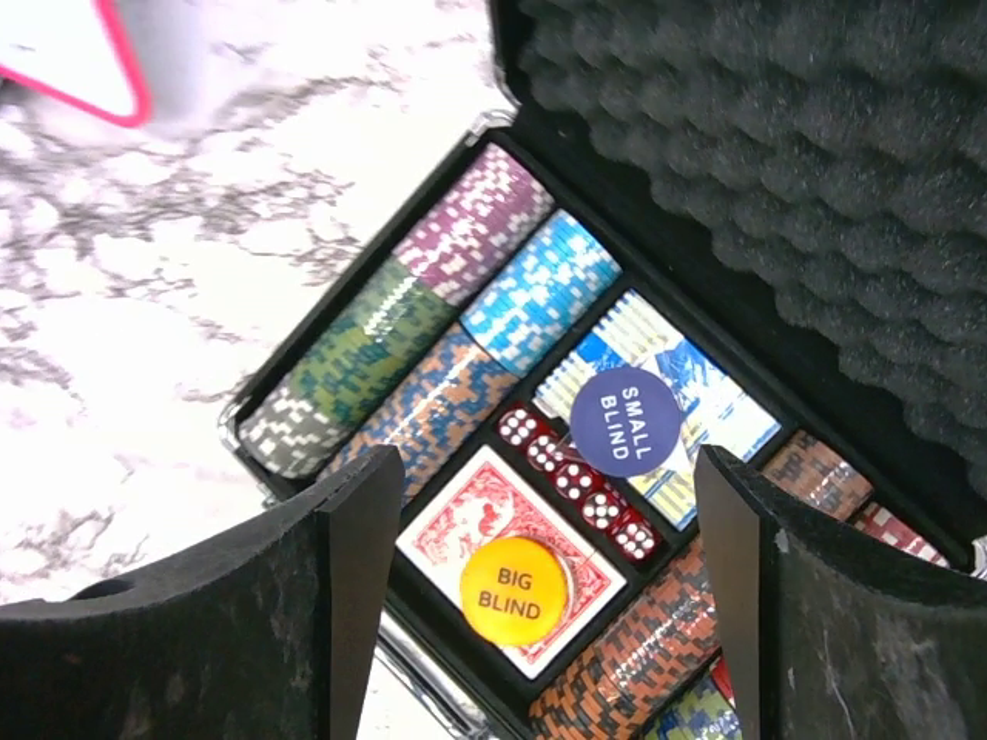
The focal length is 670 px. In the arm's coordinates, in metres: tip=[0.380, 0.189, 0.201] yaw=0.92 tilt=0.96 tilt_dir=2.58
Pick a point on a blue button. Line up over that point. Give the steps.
Blue button: pixel (625, 421)
Where the gripper would land: (604, 442)
Error right in the picture ≈ 0.010 m
Error up in the picture ≈ 0.009 m
Picture right, in the arm's axes = (cos(yaw), sin(yaw)) = (cos(0.92), sin(0.92)) = (0.606, 0.796)
Picture up, in the arm's axes = (-sin(yaw), cos(yaw)) = (-0.796, 0.606)
Move = error right × picture right + error up × picture up = 0.010 × (0.606, 0.796) + 0.009 × (-0.796, 0.606) = (-0.001, 0.013) m
Target = tip + move = (0.380, 0.189) + (-0.001, 0.013) = (0.379, 0.202) m
Length of the move = √((-0.001)² + 0.013²) = 0.013 m
Lined up already (within 0.02 m)? 0.013 < 0.02, so yes
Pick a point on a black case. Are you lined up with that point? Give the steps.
Black case: pixel (919, 185)
Where the gripper would land: (604, 442)
Error right in the picture ≈ 0.093 m
Error up in the picture ≈ 0.069 m
Picture right, in the arm's axes = (cos(yaw), sin(yaw)) = (cos(0.92), sin(0.92)) = (0.606, 0.796)
Picture up, in the arm's axes = (-sin(yaw), cos(yaw)) = (-0.796, 0.606)
Move = error right × picture right + error up × picture up = 0.093 × (0.606, 0.796) + 0.069 × (-0.796, 0.606) = (0.001, 0.116) m
Target = tip + move = (0.380, 0.189) + (0.001, 0.116) = (0.381, 0.305) m
Length of the move = √(0.001² + 0.116²) = 0.116 m
Lined up (within 0.02 m)? 0.116 ≥ 0.02, so no
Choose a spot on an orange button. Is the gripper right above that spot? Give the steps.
Orange button: pixel (511, 589)
Where the gripper would land: (604, 442)
Error right in the picture ≈ -0.042 m
Error up in the picture ≈ -0.065 m
Picture right, in the arm's axes = (cos(yaw), sin(yaw)) = (cos(0.92), sin(0.92)) = (0.606, 0.796)
Picture up, in the arm's axes = (-sin(yaw), cos(yaw)) = (-0.796, 0.606)
Move = error right × picture right + error up × picture up = -0.042 × (0.606, 0.796) + (-0.065) × (-0.796, 0.606) = (0.026, -0.073) m
Target = tip + move = (0.380, 0.189) + (0.026, -0.073) = (0.406, 0.116) m
Length of the move = √(0.026² + (-0.073)²) = 0.077 m
Lined up (within 0.02 m)? 0.077 ≥ 0.02, so no
